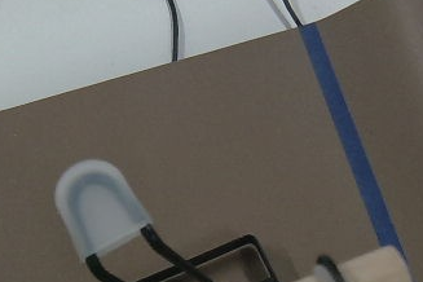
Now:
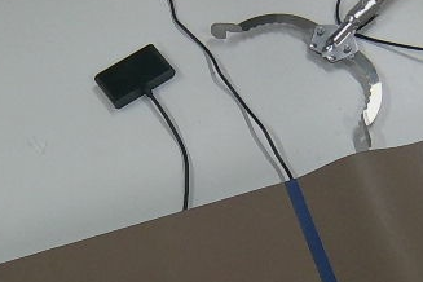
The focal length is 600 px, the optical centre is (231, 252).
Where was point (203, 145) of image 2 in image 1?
out of view
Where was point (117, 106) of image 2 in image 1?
out of view
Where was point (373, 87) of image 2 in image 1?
out of view
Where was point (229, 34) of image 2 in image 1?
out of view
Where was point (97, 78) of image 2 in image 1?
out of view
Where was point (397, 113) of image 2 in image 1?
out of view
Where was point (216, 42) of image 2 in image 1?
out of view
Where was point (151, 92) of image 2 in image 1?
out of view
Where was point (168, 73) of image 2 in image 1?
out of view
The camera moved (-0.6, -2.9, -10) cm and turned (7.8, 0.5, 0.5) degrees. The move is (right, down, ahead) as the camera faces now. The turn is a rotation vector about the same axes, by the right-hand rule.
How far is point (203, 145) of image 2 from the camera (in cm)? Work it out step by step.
Same point in image 1: out of view, so can't triangulate
Depth by eye ≈ 60.8 cm
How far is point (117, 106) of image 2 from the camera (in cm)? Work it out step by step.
Same point in image 1: out of view, so can't triangulate
Depth by eye ≈ 62.7 cm
